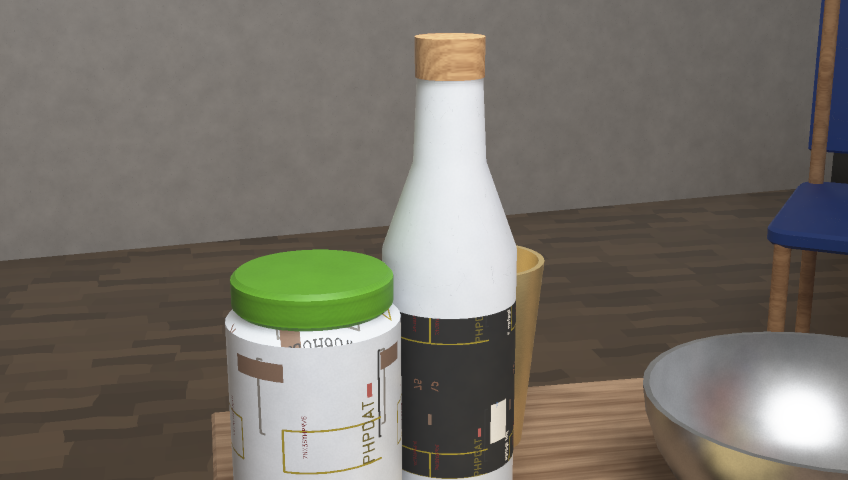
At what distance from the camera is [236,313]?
0.453 metres

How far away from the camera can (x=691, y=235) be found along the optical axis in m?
3.562

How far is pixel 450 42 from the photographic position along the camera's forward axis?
46.3 cm

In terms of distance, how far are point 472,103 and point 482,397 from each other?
0.128m

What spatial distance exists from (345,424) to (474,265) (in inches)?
3.39

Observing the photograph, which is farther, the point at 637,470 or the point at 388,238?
the point at 637,470

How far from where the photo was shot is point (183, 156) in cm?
341.4

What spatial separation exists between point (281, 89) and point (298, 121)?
11.3 cm

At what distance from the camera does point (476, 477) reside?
0.502m

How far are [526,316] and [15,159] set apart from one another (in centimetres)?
295.0

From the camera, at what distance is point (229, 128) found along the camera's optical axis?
11.279 feet

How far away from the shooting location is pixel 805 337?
601 millimetres

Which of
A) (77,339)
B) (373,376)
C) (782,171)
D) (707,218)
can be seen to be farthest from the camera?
(782,171)

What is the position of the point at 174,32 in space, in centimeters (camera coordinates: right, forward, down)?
(-73.2, 331.3, -60.9)

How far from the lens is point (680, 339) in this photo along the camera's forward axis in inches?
105.16

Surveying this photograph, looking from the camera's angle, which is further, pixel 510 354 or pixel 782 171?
pixel 782 171

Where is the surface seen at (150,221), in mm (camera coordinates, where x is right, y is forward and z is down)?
(-831, 3431, -56)
